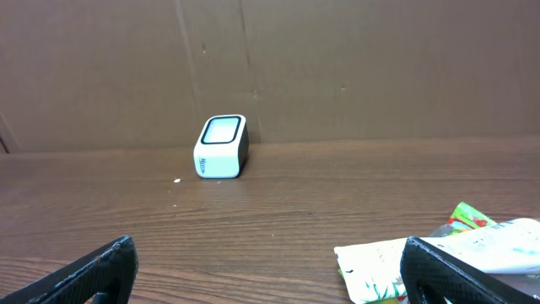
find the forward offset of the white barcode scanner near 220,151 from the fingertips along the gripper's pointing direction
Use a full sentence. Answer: The forward offset of the white barcode scanner near 220,151 from the gripper's fingertips along the gripper's pointing direction is 39.3 cm.
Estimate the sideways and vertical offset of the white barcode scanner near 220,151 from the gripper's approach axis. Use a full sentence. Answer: To center the white barcode scanner near 220,151 on the tool axis, the gripper moves 9.0 cm to the left and 14.3 cm down.
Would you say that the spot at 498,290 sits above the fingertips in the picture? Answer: No.
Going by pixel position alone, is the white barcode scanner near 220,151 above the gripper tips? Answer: Yes.
